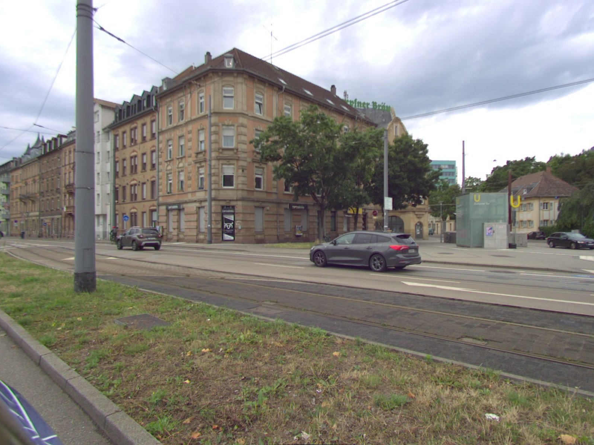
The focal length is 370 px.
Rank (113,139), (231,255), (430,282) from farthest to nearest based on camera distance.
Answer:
1. (113,139)
2. (231,255)
3. (430,282)

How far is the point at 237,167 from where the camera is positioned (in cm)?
3375

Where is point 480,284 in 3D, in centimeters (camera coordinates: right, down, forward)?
(505, 167, 997)

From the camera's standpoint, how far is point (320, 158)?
30105 millimetres

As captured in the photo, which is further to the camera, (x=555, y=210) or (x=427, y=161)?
(x=555, y=210)

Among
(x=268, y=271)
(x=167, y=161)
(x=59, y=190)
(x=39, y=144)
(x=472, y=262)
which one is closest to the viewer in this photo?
(x=268, y=271)

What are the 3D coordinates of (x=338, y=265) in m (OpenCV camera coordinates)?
(1.61, 1.62, 14.25)

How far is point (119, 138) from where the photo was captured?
157ft

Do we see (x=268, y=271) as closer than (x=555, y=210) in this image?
Yes

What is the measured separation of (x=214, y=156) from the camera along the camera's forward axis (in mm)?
33764

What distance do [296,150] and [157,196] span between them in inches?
821

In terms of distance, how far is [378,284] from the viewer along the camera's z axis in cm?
985

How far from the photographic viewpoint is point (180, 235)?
37.9 meters

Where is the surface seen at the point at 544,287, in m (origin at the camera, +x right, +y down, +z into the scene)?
(6.50, 1.66, 9.47)

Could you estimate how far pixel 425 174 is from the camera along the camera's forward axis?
37.0 m

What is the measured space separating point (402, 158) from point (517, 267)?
24.3m

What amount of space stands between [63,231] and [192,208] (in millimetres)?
38800

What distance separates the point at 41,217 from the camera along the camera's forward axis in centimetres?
7053

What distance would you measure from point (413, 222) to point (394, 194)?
22.2m

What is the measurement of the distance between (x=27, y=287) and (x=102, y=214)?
45.5 meters

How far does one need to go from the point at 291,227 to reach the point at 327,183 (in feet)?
33.3

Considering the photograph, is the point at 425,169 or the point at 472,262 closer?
the point at 472,262

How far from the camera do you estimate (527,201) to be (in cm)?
6816
